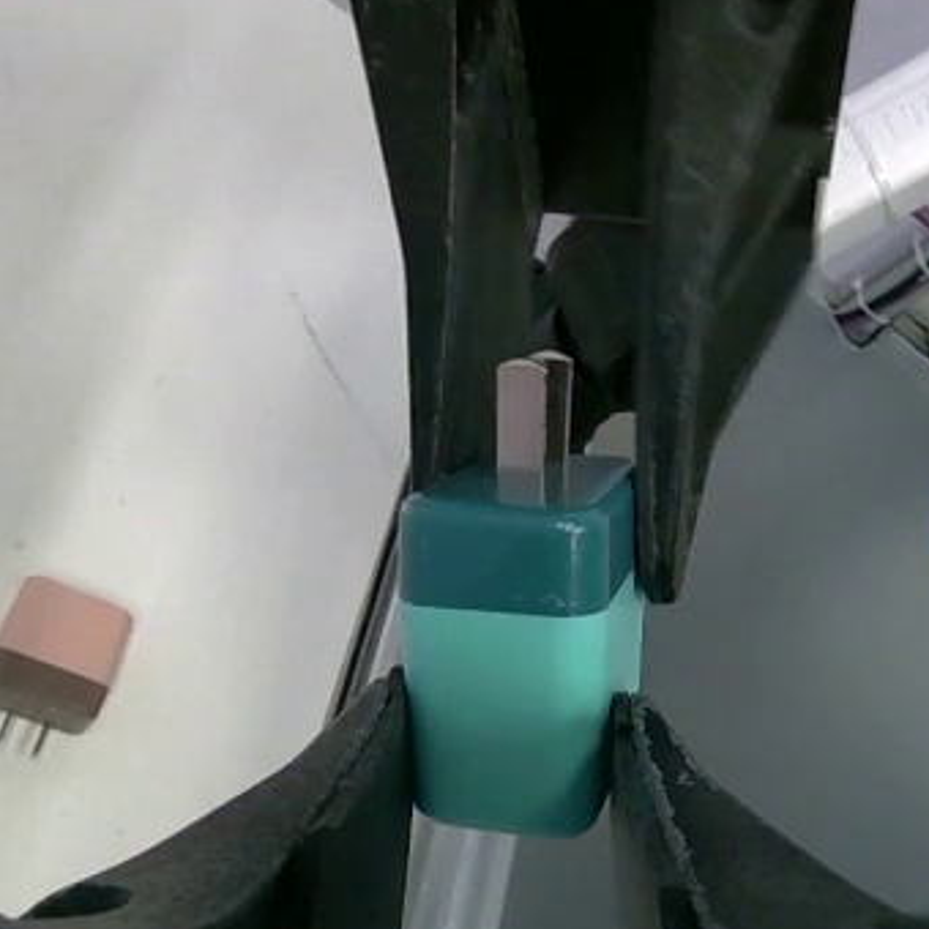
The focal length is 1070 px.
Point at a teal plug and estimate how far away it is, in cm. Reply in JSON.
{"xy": [520, 591], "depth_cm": 13.2}
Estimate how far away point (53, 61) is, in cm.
49.9
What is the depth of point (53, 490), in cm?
42.4
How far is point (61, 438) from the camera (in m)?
0.434
